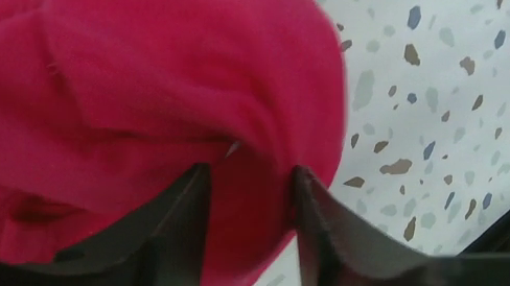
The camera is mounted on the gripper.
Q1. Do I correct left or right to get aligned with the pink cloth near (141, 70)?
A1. That's left.

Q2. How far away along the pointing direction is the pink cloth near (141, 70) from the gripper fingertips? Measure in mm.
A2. Looks like 16 millimeters.

